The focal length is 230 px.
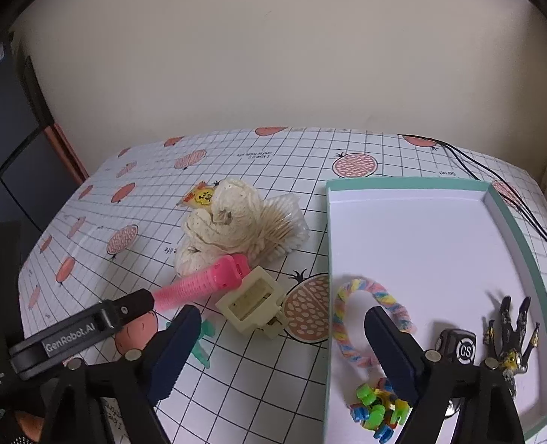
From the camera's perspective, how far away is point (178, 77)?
49.1 cm

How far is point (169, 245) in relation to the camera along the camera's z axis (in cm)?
28.1

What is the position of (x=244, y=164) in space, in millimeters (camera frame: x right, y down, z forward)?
(-48, -97, 375)

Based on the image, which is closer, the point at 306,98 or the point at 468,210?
the point at 468,210

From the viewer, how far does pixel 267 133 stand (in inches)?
17.29

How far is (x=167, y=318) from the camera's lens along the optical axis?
206 millimetres

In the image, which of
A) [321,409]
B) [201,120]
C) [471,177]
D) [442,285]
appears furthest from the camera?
[201,120]

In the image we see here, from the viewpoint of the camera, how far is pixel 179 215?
1.047 ft

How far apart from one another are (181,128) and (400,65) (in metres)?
0.58

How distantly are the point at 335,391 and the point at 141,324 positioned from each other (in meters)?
0.21

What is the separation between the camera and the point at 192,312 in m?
0.10

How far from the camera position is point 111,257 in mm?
297

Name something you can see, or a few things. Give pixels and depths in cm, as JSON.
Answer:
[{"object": "teal tray", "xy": [408, 182], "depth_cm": 23.1}, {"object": "small multicoloured toy", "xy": [378, 410], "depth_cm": 9.0}, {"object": "pink roller", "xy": [205, 279], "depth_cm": 18.3}]

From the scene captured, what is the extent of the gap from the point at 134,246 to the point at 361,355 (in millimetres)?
323

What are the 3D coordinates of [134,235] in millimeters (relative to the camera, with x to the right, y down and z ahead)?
(-219, 17, 317)

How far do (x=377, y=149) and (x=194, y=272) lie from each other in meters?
0.32

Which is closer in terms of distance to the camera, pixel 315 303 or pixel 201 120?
pixel 315 303

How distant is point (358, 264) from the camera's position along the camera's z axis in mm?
201
